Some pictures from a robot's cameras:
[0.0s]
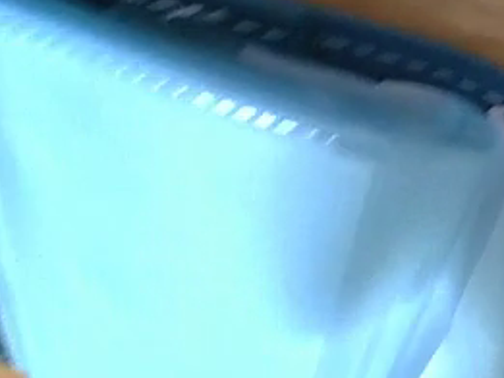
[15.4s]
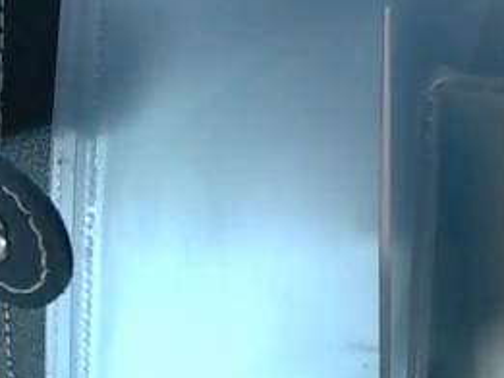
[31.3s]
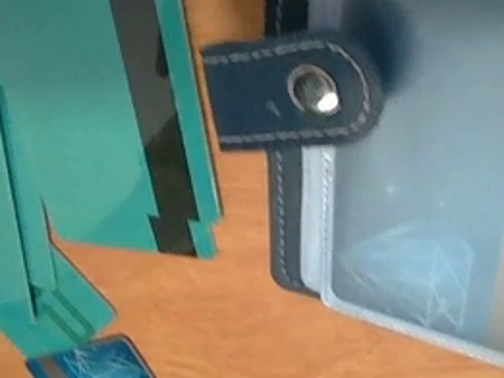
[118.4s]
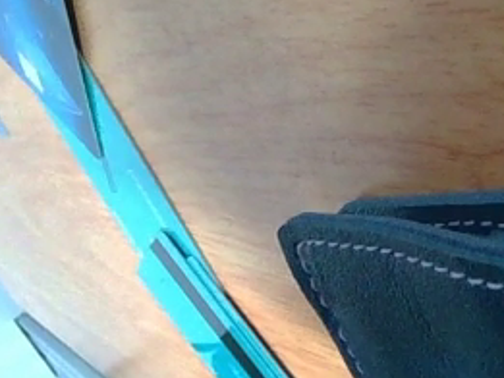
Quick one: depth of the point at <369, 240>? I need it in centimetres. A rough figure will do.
9

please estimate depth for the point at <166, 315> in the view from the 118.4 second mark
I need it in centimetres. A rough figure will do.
26

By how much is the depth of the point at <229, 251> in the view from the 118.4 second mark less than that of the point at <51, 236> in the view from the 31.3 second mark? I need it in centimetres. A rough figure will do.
6

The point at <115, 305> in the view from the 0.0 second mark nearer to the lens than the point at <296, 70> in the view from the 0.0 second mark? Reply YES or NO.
NO

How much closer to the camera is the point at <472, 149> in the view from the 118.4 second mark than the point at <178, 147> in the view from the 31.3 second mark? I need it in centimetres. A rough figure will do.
10

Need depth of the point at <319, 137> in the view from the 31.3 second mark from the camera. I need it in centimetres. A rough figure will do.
14

